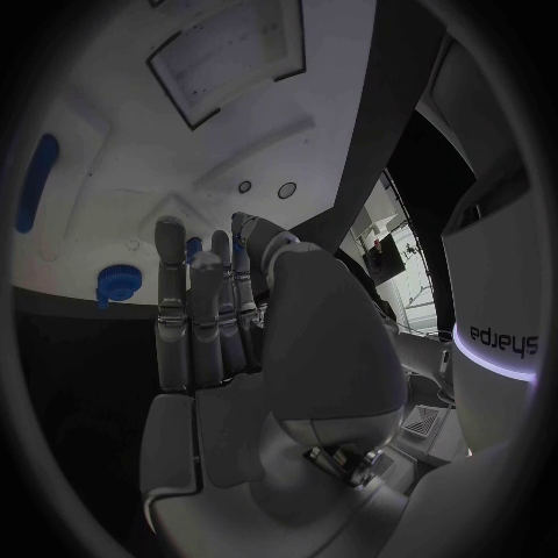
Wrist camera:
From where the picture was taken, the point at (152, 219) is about 11 centimeters away.
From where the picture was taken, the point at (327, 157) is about 14 centimeters away.
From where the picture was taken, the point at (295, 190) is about 17 centimeters away.
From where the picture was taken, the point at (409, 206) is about 84 centimeters away.
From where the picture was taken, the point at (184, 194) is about 11 centimeters away.
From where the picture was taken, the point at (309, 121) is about 10 centimeters away.
